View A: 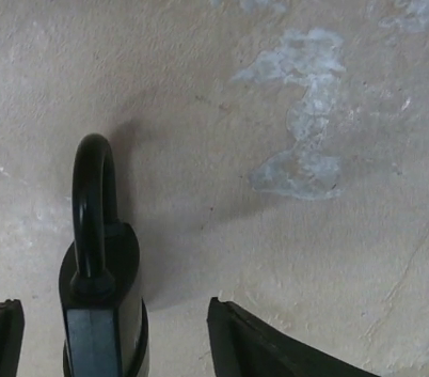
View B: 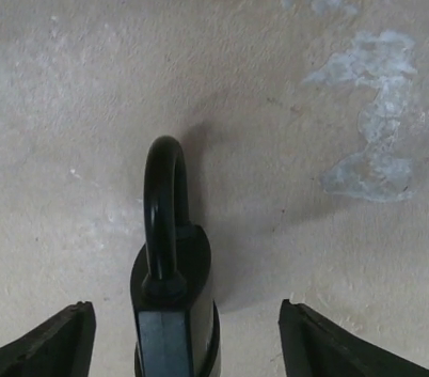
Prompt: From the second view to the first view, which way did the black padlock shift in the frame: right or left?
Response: left

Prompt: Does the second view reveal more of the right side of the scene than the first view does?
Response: no

